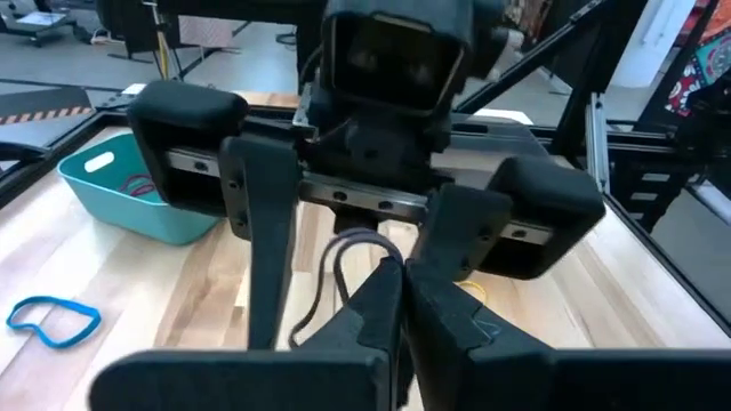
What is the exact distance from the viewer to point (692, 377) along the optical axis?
35 millimetres

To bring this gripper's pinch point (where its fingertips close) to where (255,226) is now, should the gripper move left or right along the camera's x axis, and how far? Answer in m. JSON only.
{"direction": "left", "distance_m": 0.049}

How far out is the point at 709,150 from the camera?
59.9cm

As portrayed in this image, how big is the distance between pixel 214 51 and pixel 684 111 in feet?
13.20

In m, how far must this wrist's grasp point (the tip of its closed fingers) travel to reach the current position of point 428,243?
0.03

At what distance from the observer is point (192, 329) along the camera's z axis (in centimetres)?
29.6

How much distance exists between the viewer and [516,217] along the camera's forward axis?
0.15 meters

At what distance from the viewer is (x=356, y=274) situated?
360 millimetres

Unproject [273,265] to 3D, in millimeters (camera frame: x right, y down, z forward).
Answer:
(-31, 18, 121)

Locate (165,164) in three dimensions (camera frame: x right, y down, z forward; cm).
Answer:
(-8.4, -1.8, 15.2)

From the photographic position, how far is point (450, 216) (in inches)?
5.27

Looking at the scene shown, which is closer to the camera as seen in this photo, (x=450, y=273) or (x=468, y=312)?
(x=468, y=312)

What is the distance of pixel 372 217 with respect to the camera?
169 mm

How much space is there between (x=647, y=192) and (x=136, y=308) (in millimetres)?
774

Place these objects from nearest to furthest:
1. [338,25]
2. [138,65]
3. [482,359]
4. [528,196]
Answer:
[482,359] → [338,25] → [528,196] → [138,65]

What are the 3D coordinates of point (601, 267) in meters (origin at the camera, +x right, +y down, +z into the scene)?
(0.253, 0.064, 0.399)

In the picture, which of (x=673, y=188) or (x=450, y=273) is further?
(x=673, y=188)

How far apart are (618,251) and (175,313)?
466 mm

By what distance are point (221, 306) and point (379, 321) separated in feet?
0.94

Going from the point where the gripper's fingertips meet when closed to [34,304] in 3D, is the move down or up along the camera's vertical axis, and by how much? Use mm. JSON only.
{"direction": "down", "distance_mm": 59}

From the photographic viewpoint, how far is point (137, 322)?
29.6 centimetres

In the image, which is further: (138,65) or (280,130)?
(138,65)

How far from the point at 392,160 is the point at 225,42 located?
13.710 ft

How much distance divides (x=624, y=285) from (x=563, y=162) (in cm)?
27.1

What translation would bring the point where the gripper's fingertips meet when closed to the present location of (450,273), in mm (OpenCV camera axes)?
(19, 4, 22)

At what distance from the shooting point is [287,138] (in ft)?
0.48

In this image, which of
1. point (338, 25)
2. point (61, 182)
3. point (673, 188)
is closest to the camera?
point (338, 25)
